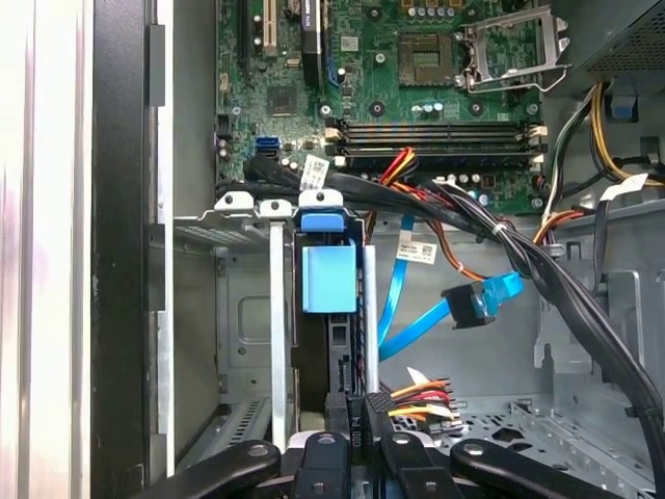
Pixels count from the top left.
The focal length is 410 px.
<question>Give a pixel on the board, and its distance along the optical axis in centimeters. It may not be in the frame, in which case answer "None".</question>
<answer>(416, 73), 31.1 cm</answer>
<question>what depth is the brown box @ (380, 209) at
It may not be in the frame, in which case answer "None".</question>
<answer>None</answer>
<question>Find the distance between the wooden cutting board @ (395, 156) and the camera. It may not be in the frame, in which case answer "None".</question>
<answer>None</answer>
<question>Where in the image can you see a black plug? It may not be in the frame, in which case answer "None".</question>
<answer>(356, 413)</answer>
